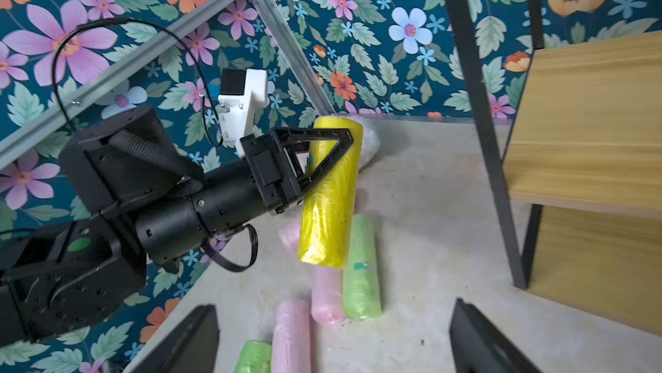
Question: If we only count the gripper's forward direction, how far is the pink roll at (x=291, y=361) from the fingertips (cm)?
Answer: 16.1 cm ahead.

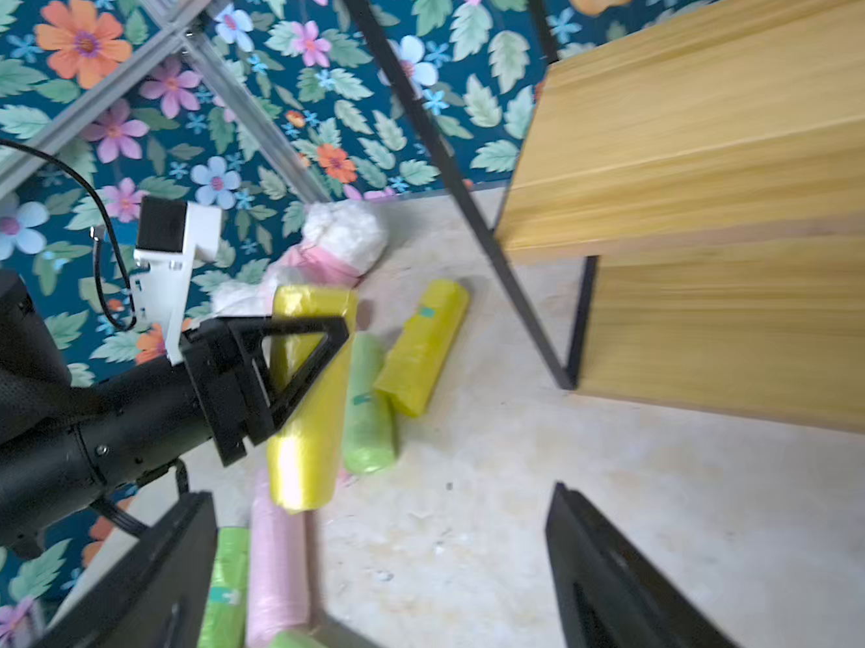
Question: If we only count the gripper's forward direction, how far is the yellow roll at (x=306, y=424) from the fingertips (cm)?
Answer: 12.6 cm ahead.

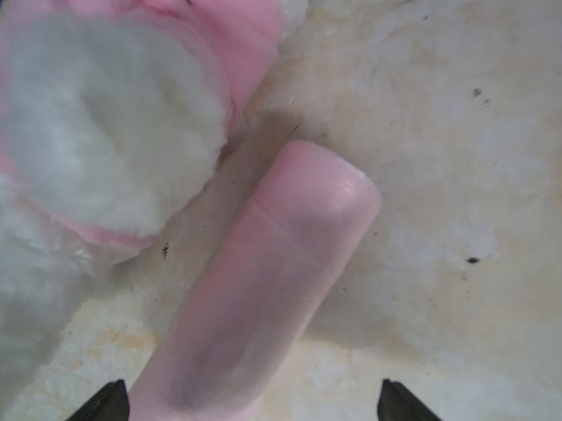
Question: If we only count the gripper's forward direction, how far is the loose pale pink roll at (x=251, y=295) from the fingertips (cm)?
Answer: 3.4 cm ahead.

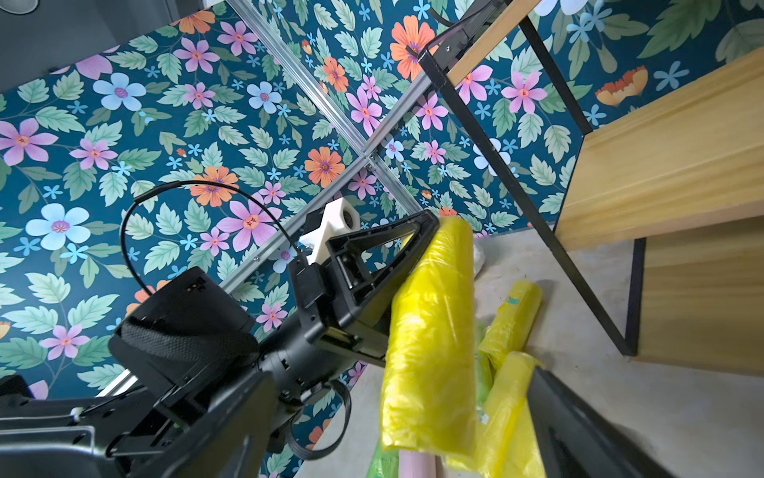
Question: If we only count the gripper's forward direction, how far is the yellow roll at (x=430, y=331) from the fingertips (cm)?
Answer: 3.3 cm ahead.

